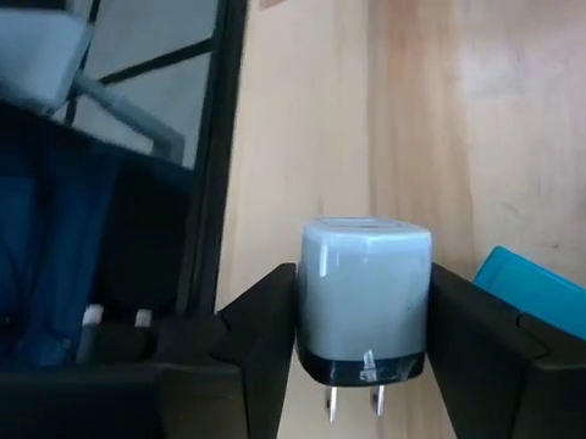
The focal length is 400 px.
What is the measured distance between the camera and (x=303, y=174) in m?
0.145

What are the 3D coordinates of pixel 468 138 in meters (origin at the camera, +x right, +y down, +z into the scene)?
(0.054, -0.025, 0.118)

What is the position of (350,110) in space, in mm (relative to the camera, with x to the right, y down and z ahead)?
(21, -39, 141)

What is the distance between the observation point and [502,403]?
0.062m

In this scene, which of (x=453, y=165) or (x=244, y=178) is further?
(x=244, y=178)

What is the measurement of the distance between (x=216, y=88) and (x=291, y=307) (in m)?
0.120

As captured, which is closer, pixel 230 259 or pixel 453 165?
pixel 453 165

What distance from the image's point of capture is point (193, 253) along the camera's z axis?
160 millimetres

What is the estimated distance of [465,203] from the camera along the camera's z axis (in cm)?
11.3

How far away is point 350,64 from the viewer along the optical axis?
0.147 m

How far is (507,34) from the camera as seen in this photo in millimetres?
120

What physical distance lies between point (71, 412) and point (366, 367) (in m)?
0.059

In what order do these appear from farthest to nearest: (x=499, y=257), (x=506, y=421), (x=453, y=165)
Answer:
(x=453, y=165), (x=499, y=257), (x=506, y=421)

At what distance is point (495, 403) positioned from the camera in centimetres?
6.5

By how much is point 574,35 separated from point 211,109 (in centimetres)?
13.6

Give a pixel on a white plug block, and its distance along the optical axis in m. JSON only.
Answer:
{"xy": [365, 281], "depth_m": 0.083}

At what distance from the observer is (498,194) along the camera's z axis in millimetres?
109

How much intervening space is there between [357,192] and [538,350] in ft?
0.268
